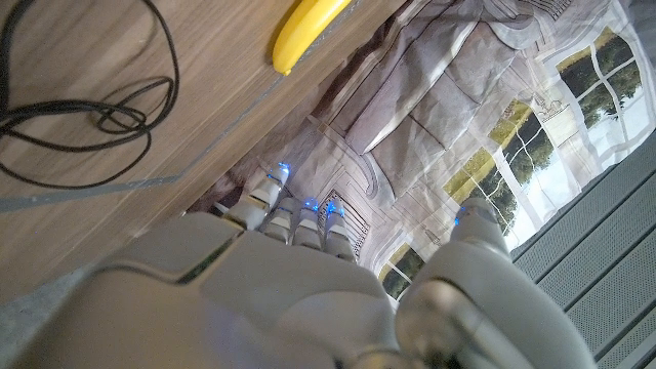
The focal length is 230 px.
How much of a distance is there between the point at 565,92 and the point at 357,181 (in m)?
0.721

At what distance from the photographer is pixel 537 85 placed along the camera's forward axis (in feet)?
2.317

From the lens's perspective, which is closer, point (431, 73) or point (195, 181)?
point (195, 181)

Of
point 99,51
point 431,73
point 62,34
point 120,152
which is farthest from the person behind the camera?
point 431,73

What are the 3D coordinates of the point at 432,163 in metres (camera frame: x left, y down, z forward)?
(-0.289, -0.077, 0.662)

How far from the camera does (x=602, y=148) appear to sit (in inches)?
31.02

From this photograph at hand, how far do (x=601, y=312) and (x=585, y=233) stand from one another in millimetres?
494

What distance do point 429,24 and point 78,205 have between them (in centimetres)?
84.1

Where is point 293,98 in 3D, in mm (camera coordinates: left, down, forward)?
(95, -215, 571)

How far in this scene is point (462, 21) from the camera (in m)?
0.652

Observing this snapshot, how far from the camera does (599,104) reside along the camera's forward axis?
73.2 cm

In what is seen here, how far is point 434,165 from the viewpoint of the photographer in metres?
0.664

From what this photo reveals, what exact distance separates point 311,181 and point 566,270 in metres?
1.633

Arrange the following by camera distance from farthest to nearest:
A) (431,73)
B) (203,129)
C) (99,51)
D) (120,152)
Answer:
(431,73)
(203,129)
(120,152)
(99,51)

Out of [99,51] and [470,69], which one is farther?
[470,69]

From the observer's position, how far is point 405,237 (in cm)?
72.7

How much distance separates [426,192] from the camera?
2.206ft

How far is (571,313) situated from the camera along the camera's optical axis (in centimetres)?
117.0

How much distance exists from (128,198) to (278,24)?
0.304 metres

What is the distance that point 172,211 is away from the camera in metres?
0.563

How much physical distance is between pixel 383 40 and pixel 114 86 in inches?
26.31

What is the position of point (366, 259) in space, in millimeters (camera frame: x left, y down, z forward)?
(-106, 192, 708)
